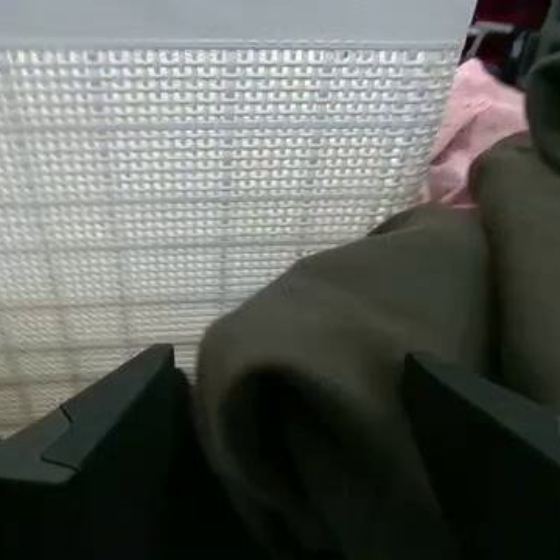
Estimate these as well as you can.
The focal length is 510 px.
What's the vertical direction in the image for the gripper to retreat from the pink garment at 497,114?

Down

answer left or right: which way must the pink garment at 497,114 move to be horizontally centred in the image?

Left

